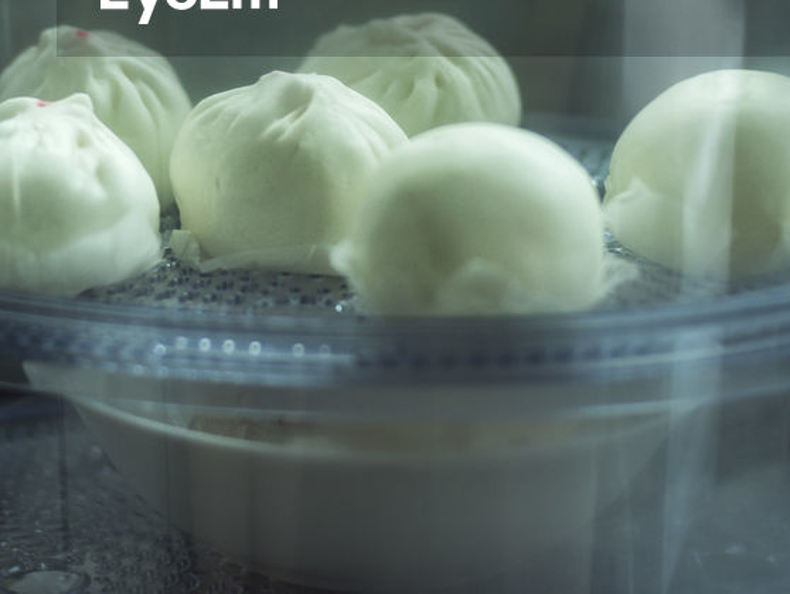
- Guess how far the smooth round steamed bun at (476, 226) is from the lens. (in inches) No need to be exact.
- 19 inches
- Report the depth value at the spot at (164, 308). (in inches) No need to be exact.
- 19 inches
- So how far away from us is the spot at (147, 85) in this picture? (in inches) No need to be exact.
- 21 inches
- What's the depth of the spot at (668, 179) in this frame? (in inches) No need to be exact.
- 19 inches
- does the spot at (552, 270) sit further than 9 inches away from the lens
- Yes
